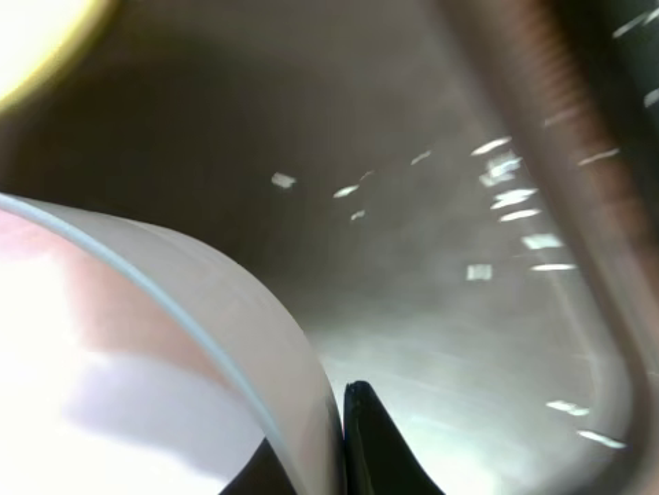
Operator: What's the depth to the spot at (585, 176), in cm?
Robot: Approx. 15.6 cm
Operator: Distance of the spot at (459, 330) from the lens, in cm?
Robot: Approx. 15.7 cm
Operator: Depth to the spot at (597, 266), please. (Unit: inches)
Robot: Approx. 6.2 in
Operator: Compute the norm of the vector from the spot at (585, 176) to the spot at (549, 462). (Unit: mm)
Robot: Approx. 104 mm
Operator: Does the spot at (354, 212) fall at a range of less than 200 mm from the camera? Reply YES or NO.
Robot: YES
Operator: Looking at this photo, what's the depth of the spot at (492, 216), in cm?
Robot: Approx. 15.6 cm
